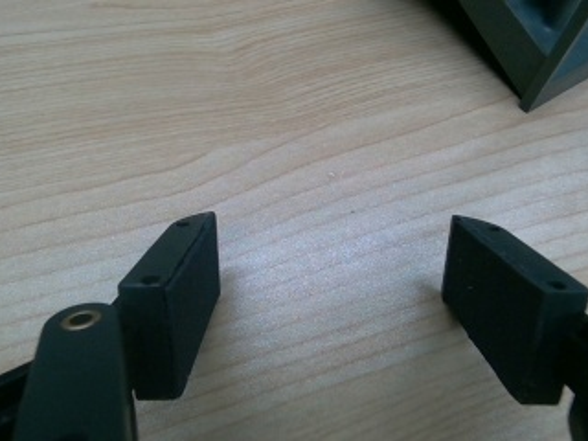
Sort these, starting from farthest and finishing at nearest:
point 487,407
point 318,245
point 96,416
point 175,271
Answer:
point 318,245, point 487,407, point 175,271, point 96,416

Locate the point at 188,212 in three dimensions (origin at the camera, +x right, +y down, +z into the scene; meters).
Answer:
(-0.032, -0.002, 0.120)

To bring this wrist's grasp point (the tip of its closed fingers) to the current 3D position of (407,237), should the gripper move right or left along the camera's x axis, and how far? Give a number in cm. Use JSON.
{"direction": "right", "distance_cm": 2.3}

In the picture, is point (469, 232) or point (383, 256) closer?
point (469, 232)

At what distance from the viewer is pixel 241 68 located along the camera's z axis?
152 millimetres

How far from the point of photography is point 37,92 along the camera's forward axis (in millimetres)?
145

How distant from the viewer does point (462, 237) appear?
0.282 ft

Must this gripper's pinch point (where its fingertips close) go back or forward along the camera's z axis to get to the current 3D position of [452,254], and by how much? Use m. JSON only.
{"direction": "back", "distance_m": 0.024}

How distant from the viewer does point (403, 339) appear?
0.10 m

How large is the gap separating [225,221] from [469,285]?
0.07 metres

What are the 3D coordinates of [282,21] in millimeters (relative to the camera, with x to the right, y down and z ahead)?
(-5, -84, 167)

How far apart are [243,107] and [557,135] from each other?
110 mm

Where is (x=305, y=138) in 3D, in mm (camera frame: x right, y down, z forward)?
(4, -28, 135)

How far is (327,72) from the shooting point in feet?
0.50

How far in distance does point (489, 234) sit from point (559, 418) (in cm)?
4.7

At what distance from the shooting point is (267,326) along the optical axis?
10.3cm

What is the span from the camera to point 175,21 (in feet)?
0.54

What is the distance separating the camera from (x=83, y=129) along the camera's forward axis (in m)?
0.14

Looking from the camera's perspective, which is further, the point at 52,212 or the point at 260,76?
the point at 260,76

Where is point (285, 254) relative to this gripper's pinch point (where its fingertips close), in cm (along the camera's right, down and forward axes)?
(-1.2, 0.2, 0.0)

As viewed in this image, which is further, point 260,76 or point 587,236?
point 260,76

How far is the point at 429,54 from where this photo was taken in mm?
157

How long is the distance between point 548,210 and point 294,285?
0.08 m

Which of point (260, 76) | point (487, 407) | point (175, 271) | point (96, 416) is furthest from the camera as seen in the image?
point (260, 76)

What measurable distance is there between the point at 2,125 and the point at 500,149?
170mm

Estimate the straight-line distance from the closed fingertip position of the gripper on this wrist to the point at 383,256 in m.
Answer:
0.02

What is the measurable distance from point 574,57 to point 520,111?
0.078 feet
